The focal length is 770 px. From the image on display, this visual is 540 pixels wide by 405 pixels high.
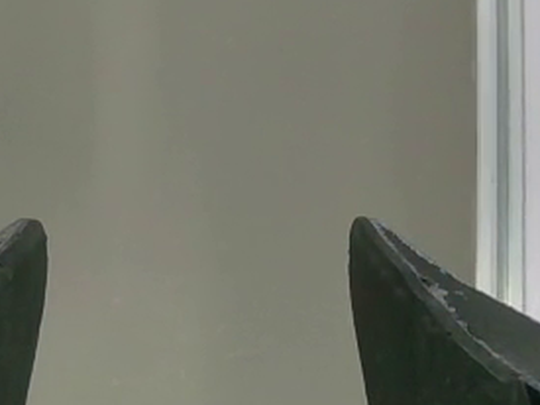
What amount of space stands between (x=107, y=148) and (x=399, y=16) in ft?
0.576

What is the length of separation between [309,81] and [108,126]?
4.28 inches

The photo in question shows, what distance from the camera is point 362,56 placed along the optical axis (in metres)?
0.417

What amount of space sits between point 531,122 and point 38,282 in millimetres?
410

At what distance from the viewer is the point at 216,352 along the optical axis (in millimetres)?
396

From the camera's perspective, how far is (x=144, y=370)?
38.6 centimetres

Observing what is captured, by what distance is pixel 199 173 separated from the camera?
1.288ft

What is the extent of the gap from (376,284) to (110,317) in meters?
0.273

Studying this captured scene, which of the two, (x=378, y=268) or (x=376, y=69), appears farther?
(x=376, y=69)

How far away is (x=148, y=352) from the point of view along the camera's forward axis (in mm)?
387

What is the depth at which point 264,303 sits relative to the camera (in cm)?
40.3

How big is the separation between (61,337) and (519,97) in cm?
31.3

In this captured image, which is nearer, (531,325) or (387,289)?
(531,325)

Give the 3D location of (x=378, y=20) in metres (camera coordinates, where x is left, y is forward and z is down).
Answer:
(-0.059, 0.419, -0.100)

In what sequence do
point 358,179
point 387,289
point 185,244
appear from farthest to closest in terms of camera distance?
1. point 358,179
2. point 185,244
3. point 387,289

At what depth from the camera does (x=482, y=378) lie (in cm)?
8.2

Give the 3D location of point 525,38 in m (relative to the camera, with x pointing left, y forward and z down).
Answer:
(-0.162, 0.494, -0.105)

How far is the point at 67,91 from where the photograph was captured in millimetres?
374

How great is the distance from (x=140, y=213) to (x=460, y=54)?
199 mm

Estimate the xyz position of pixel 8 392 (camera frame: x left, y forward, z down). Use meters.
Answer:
(0.041, 0.120, 0.029)

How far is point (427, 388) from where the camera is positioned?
3.99 inches

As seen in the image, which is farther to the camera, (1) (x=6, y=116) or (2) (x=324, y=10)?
(2) (x=324, y=10)

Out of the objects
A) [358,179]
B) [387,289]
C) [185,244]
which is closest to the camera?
[387,289]
